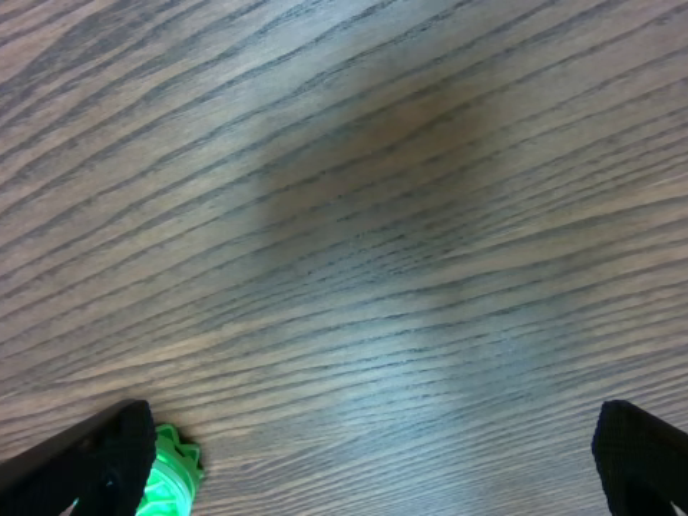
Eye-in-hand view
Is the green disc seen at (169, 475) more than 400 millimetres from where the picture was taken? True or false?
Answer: False.
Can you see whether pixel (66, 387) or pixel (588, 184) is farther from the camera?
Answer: pixel (66, 387)
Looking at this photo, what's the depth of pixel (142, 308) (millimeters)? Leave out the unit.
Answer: 195
